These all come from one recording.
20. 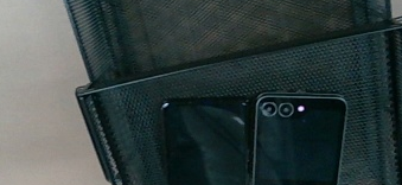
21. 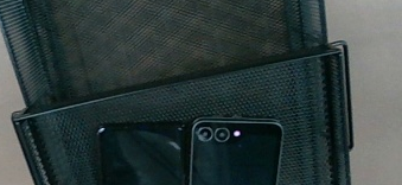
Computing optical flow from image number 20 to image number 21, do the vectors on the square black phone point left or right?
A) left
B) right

A

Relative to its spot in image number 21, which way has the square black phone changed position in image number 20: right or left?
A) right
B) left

A

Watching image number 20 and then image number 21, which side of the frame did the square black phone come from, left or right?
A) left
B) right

B

